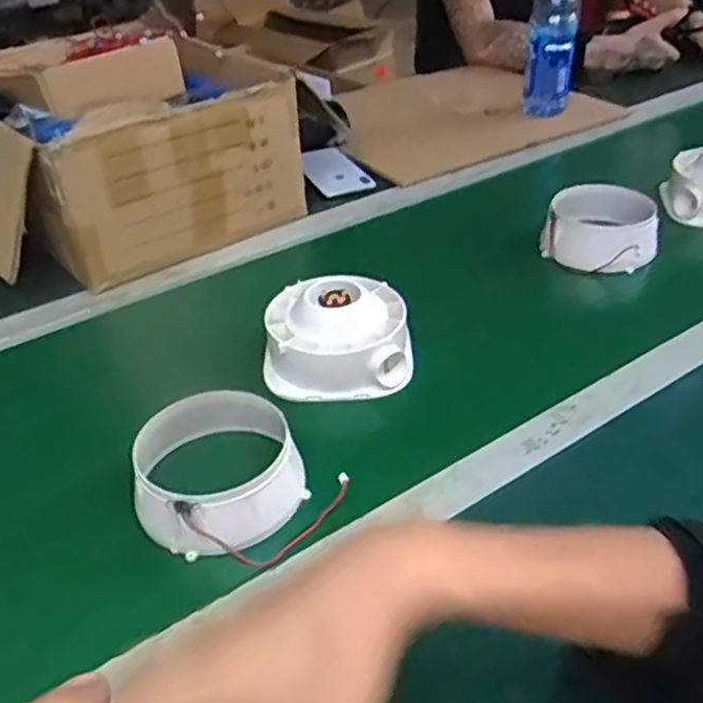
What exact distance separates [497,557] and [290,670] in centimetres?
9.2

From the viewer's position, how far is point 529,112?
3.729 feet

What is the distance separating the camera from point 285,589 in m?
0.292

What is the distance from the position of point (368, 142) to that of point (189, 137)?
1.889 ft

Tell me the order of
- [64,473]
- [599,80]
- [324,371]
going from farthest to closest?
[599,80]
[64,473]
[324,371]

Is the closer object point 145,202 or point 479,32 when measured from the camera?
point 145,202

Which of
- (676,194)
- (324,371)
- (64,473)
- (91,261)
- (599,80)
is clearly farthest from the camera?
(599,80)

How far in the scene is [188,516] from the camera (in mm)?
488

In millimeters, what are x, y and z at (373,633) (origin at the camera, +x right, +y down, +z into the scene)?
(9, 109, 278)

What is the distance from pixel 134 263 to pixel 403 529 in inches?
22.19

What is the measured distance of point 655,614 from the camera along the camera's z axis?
291 millimetres

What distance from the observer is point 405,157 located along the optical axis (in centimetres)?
124.1

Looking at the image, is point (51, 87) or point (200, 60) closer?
point (51, 87)

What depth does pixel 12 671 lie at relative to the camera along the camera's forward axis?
110.0cm

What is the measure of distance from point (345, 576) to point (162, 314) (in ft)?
2.768

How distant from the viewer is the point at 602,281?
790 mm

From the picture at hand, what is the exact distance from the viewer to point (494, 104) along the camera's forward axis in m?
1.197

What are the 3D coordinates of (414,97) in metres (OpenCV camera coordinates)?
(0.105, -0.421, 1.203)

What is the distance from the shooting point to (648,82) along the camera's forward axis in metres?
1.317

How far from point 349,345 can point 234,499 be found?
18.4 centimetres

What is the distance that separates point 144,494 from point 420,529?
27.0cm

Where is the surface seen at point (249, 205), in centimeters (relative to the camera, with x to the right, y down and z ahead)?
(-12.1, -17.3, 85.9)

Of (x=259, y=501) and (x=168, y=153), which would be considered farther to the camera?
(x=168, y=153)
